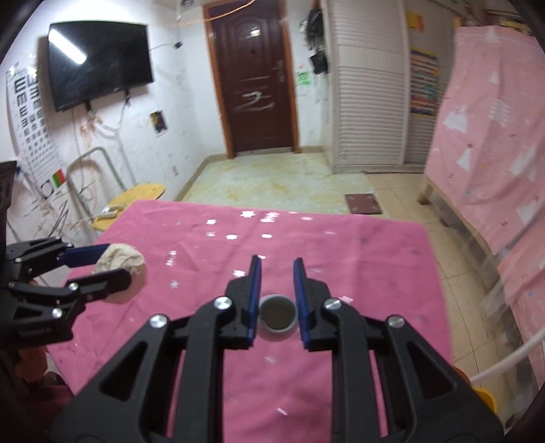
**Quick check: how far is the spot at [406, 227] from the spot at [202, 239]?
A: 43.2 centimeters B: 30.6 centimeters**
B

**Measure the spot at [256, 136] to the spot at [353, 76], straight line.
A: 138.9 centimeters B: 63.8 centimeters C: 29.3 centimeters**
A

**Estimate, in the real 3D scene, the distance from the spot at [310, 89] to the spot at [319, 309].
A: 366.1 centimeters B: 244.4 centimeters**
B

**How far is the spot at [406, 227] from me, looking through this camera?
A: 56.4 centimeters B: 26.8 centimeters**
B

**Looking at this photo, what's the depth of the spot at [319, 309]?
A: 8.1 centimeters B: 13.9 centimeters C: 24.0 centimeters D: 41.4 centimeters**
A

**What is the distance between the camera and the spot at [202, 239]?
A: 30.0 centimeters B: 11.5 centimeters C: 18.6 centimeters D: 48.3 centimeters**
A

**In terms of depth, which comes first from the camera: the spot at [186, 374] or the spot at [256, 136]?
A: the spot at [186, 374] B: the spot at [256, 136]**
A

